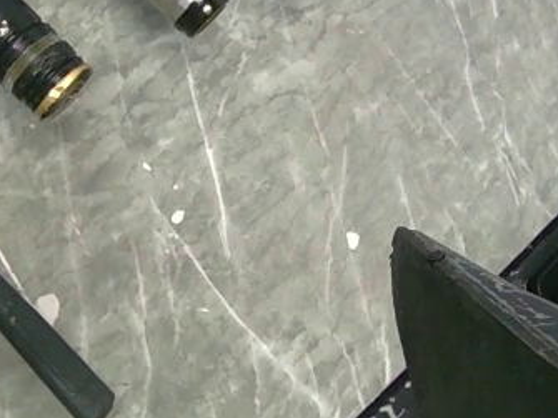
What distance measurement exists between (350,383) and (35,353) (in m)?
0.166

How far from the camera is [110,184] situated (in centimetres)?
33.7

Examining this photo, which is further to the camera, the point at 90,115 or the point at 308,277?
the point at 308,277

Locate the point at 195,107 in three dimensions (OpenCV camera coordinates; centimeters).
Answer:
(-4.5, -5.4, 37.5)

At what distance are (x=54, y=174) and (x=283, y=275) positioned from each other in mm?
128

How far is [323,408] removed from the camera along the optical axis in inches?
14.47

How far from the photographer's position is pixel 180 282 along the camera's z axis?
344 millimetres

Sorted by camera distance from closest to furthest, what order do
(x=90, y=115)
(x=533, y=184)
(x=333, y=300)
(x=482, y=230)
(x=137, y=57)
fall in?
(x=90, y=115) < (x=137, y=57) < (x=333, y=300) < (x=482, y=230) < (x=533, y=184)

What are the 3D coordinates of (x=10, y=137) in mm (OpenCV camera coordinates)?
(-122, -32, 316)

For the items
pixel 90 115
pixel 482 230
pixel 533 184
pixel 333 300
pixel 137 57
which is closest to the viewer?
pixel 90 115

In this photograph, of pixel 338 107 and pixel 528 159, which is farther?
pixel 528 159

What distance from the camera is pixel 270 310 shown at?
0.366m

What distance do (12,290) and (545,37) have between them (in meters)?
0.457

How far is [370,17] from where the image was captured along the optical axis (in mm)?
470

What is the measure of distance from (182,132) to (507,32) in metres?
0.300

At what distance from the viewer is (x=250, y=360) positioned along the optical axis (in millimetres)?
352

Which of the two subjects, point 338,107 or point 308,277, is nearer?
point 308,277

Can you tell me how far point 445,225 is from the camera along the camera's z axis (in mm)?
451

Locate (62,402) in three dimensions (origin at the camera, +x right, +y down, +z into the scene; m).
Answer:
(-0.089, 0.078, 0.291)

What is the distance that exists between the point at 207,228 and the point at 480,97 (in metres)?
0.244

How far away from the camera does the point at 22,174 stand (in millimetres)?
315

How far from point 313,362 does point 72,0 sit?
221 millimetres

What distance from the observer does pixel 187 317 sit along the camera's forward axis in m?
0.340
